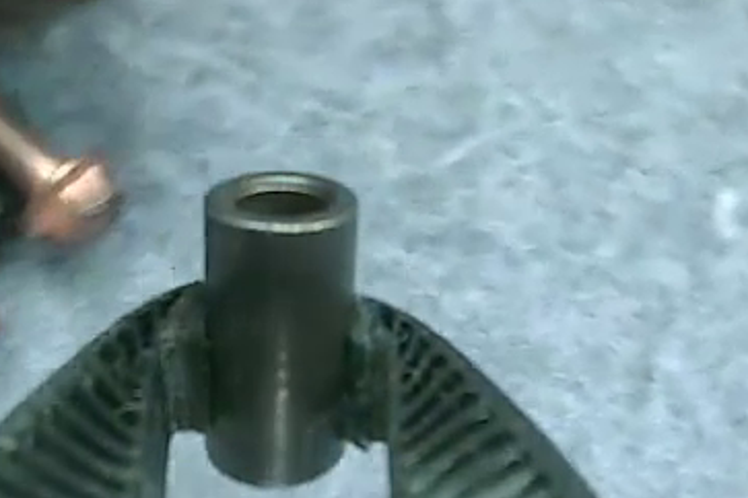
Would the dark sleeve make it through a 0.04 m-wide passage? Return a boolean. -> True
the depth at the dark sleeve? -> 0.104 m.
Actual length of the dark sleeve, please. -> 0.038 m.
